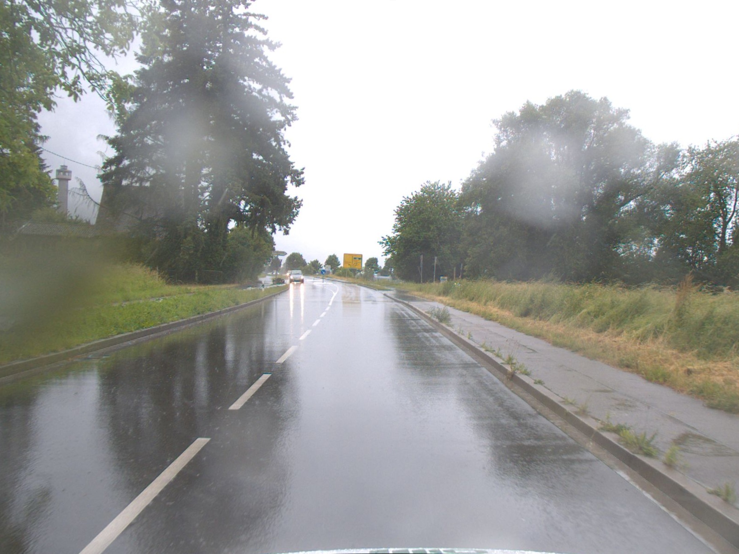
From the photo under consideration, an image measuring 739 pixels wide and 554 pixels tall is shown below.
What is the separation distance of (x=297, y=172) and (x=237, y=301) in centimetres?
2739

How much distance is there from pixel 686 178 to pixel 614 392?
59930 millimetres

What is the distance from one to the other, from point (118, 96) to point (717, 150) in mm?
67030

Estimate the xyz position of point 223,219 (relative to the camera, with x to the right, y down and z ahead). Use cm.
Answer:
(-1069, -399, 5506)

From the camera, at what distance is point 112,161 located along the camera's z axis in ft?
192

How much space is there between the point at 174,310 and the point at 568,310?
11.5 meters

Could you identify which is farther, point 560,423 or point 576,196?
point 576,196

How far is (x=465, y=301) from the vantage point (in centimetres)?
3316

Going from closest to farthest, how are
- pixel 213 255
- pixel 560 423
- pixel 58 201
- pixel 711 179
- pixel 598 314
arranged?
pixel 560 423 < pixel 58 201 < pixel 598 314 < pixel 213 255 < pixel 711 179

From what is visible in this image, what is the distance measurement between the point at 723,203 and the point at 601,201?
1070cm

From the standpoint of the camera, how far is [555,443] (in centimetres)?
685

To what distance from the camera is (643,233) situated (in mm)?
64065

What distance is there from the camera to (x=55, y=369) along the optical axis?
41.2ft

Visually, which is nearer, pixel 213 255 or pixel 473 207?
pixel 213 255

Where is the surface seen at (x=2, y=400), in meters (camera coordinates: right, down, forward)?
(-5.74, 1.85, 11.85)

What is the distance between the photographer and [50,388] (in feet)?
41.8

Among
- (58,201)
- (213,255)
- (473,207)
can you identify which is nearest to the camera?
(58,201)

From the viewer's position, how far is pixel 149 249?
65.8 meters

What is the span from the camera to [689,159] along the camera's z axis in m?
70.6

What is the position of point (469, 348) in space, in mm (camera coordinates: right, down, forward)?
(2103, 1435, 15556)

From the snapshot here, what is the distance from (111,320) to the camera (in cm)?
1679

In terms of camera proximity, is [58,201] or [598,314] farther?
[598,314]

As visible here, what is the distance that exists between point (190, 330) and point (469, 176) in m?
53.4
